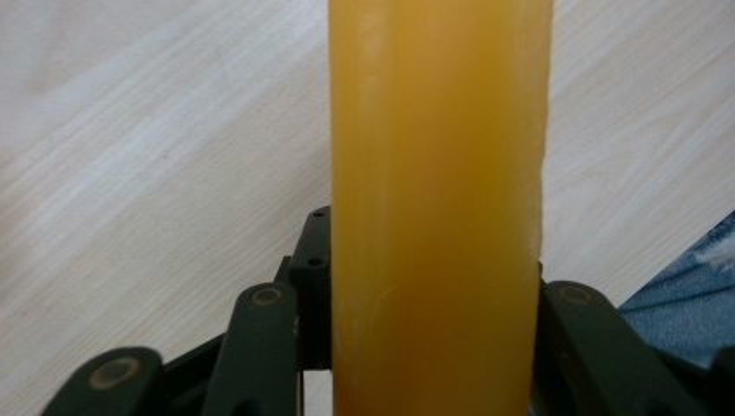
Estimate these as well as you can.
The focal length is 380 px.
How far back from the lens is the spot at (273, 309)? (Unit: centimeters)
Roughly 7.0 centimeters.
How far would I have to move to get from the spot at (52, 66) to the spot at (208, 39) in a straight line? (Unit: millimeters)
Roughly 59 millimeters.
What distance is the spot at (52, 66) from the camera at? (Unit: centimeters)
Roughly 14.3 centimeters.
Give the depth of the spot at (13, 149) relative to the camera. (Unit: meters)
Roughly 0.145 meters.
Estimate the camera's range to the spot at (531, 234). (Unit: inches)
Roughly 2.4 inches.
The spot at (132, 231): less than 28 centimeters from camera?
Yes.
